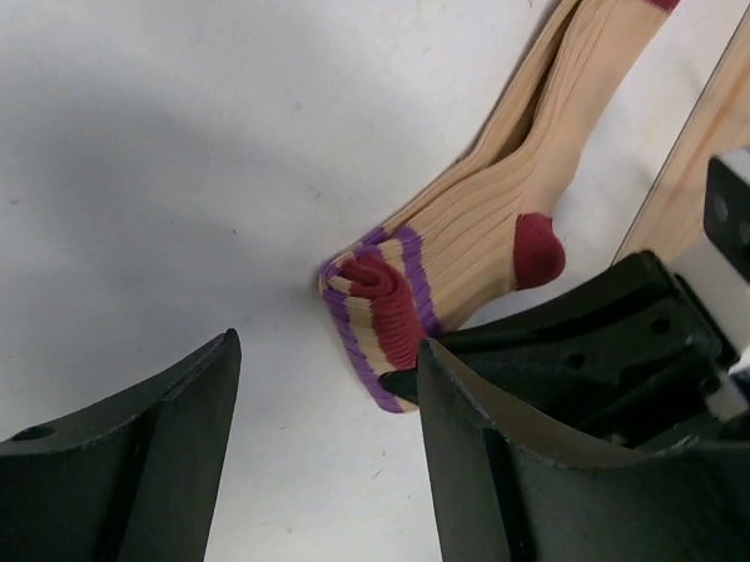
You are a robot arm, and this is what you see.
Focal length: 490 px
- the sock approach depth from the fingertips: 9.0 cm
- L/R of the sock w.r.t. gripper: right
